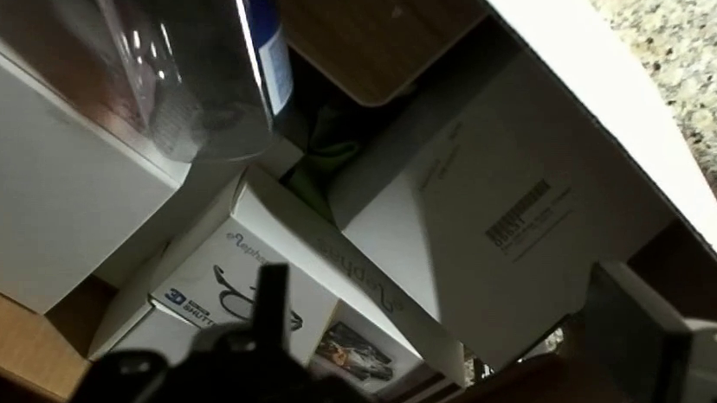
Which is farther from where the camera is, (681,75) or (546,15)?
(681,75)

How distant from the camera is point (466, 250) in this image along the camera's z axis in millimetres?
332

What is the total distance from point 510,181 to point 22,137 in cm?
23.3

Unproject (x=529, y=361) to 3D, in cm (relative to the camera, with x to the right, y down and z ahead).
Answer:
(9.8, 9.3, 36.8)

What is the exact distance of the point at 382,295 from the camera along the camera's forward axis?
35.7cm

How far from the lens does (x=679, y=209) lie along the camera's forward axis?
9.25 inches

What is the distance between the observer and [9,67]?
0.261 meters

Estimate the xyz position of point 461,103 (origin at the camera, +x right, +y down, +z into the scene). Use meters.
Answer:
(0.050, -0.048, 0.315)

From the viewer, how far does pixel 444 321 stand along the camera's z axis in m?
0.343

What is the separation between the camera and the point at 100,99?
28.4 centimetres

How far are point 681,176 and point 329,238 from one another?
17.5 cm

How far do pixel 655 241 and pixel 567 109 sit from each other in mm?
95

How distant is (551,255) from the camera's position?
0.340 meters

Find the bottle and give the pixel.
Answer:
[186, 37]

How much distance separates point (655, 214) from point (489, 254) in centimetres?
8.9

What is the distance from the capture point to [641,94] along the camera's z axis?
0.380 m

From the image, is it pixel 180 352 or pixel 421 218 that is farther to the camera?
pixel 180 352

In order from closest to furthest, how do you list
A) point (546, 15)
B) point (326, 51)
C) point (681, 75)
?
1. point (546, 15)
2. point (326, 51)
3. point (681, 75)
